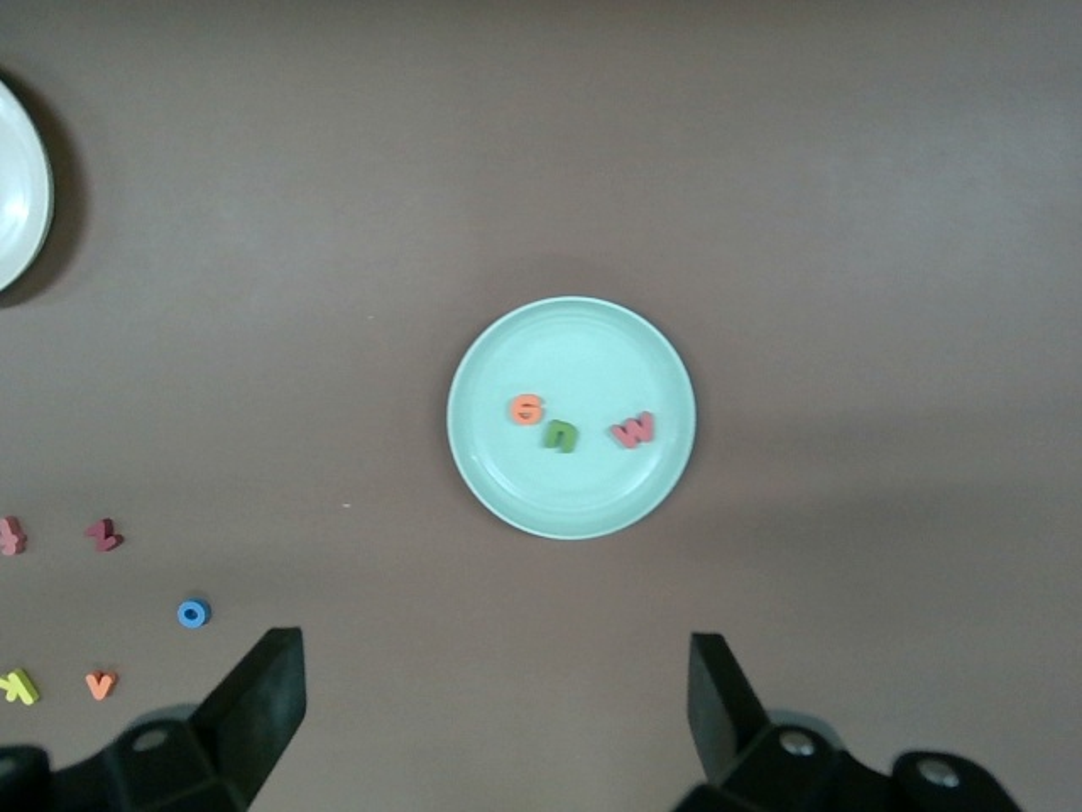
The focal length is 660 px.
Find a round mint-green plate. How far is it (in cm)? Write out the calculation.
Pixel: (599, 364)
Edge pixels: (448, 418), (694, 418)
Span in pixels = 694 − 448 = 246 px
Actual span ≈ 19.7 cm
Depth = focal length × actual span ÷ span in pixels = 660 × 19.7 ÷ 246 = 52.9 cm
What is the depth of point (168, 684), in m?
0.59
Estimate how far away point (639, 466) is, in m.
0.55
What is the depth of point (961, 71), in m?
0.51
